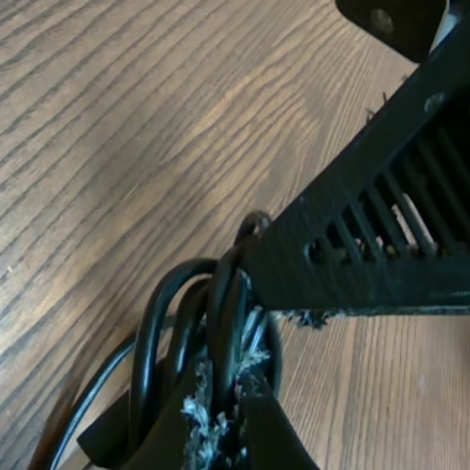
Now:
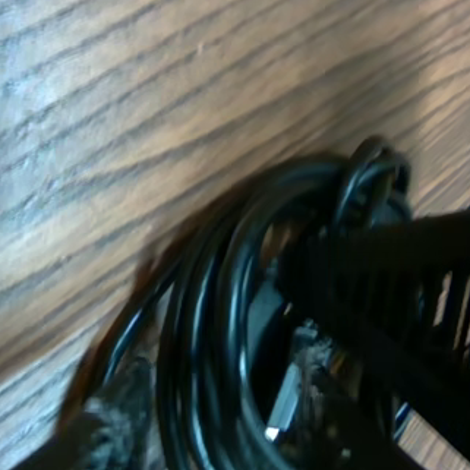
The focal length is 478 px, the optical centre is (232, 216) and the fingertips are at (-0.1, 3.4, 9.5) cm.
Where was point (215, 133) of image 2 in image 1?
[41, 322]
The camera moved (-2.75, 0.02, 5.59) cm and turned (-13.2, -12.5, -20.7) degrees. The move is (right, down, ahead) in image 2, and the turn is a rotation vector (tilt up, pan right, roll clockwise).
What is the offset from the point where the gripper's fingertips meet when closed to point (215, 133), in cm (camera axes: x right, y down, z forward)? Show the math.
Match in image 1: (41, 322)
Lens distortion: small
Corrected for the turn = (41, 322) rotated by (13.2, 12.5, 20.7) degrees = (150, 158)
Shift in x = 150 - 215 = -65 px
Pixels from centre = 150 - 232 = -82 px
Depth = (focal length * move right - pixels from centre * move ahead) / shift = (478 * (-2.75) - (-82) * 5.59) / (-65) = (-1314.5 - (-458.38)) / (-65) = -856.12 / (-65) = 13.2 cm
Right of the camera = (x - centre x) * depth / focal length = (215 - 232) * 13.2 / 478 = -0.5 cm
Down from the camera = (y - centre y) * depth / focal length = (133 - 216) * 13.2 / 478 = -2.3 cm
Offset = (right, down, depth) - fingertips = (-0.5, -2.3, 13.2) - (-0.1, 3.4, 9.5) = (-0.4, -5.7, 3.7) cm
Between the fingers? no
